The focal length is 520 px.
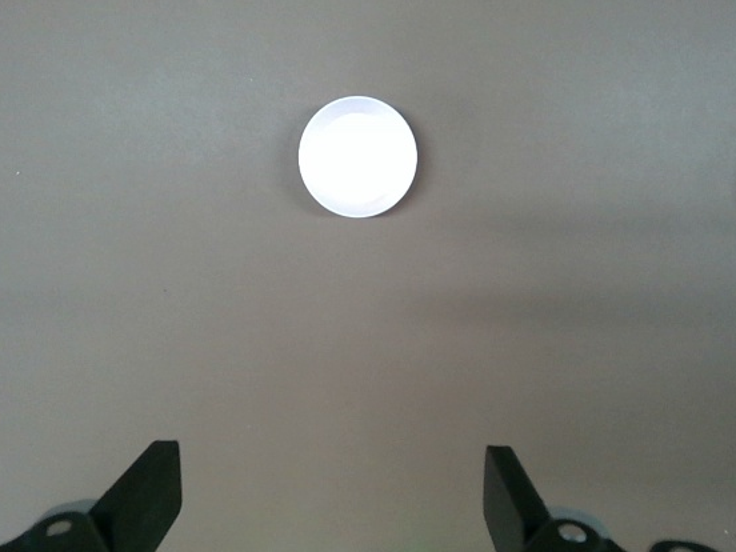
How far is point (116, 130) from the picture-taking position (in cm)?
56.5

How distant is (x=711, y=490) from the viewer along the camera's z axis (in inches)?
25.04

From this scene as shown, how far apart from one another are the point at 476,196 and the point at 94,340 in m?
0.48

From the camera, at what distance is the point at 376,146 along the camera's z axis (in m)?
0.56

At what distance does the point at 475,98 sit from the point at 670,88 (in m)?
0.20

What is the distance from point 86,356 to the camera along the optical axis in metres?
0.62

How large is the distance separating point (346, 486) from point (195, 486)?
19.5cm

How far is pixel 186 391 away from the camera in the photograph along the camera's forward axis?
630 mm

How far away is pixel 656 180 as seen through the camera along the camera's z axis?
562 mm

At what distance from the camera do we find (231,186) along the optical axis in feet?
1.89

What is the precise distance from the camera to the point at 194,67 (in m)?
0.55

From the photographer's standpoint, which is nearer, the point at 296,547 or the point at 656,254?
the point at 656,254

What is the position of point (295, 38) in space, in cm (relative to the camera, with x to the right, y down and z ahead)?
(-7.6, -25.0, 54.1)

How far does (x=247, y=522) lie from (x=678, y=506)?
549 millimetres

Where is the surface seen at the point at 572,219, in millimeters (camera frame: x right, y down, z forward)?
(227, -63, 573)

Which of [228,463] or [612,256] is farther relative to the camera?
[228,463]

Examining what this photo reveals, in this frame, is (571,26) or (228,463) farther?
(228,463)

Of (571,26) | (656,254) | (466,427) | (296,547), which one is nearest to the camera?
(571,26)

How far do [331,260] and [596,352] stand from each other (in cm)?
32.8

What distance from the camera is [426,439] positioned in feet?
2.08

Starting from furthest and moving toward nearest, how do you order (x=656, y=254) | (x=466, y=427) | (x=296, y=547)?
1. (x=296, y=547)
2. (x=466, y=427)
3. (x=656, y=254)

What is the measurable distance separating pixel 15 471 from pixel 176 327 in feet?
1.00

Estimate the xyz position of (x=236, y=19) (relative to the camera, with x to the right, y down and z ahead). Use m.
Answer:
(-0.137, -0.268, 0.538)
